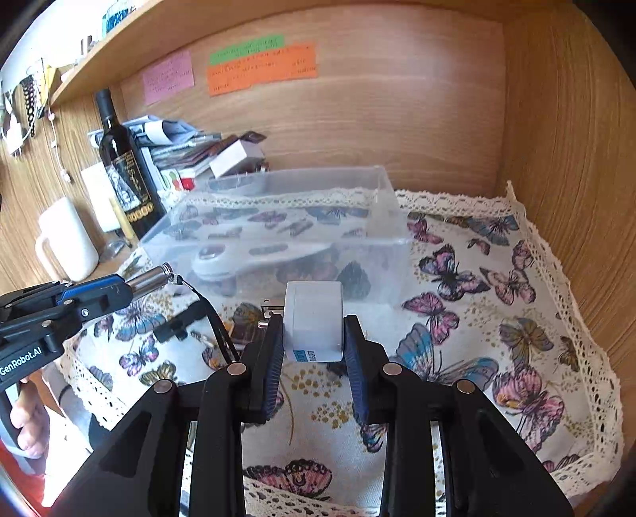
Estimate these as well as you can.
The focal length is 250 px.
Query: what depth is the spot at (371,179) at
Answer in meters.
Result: 0.304 meters
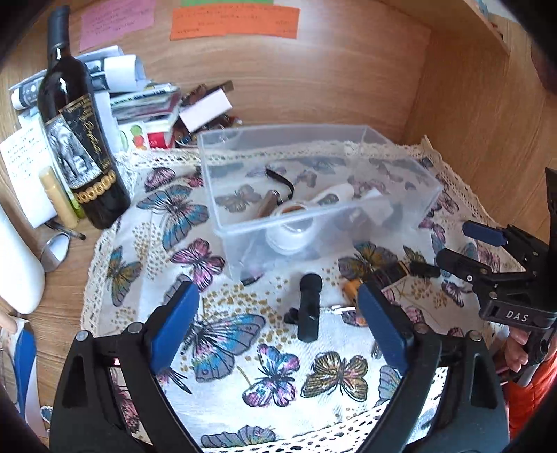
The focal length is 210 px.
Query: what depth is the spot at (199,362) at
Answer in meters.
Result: 0.128 meters
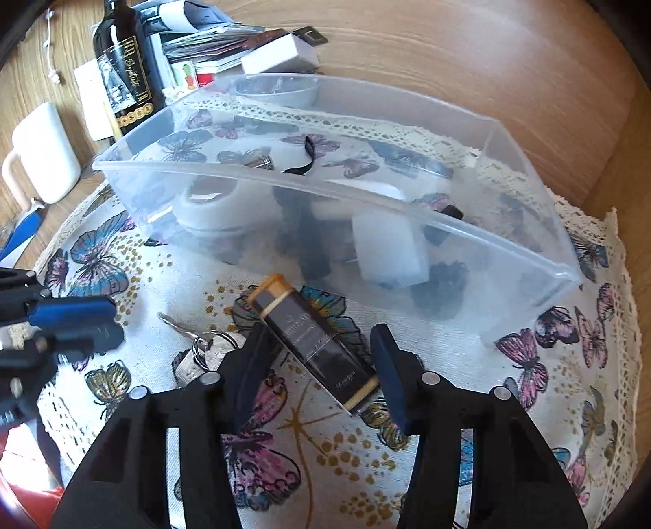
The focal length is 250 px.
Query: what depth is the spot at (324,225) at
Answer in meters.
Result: 0.090 meters
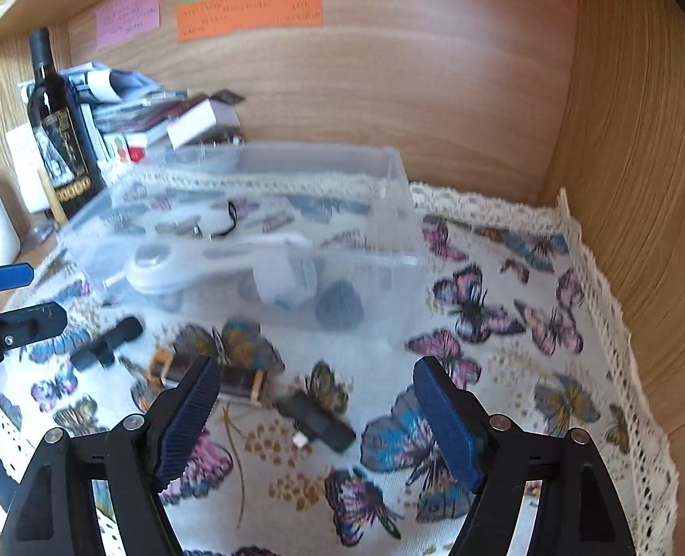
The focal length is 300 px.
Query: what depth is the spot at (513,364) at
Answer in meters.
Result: 0.182 meters
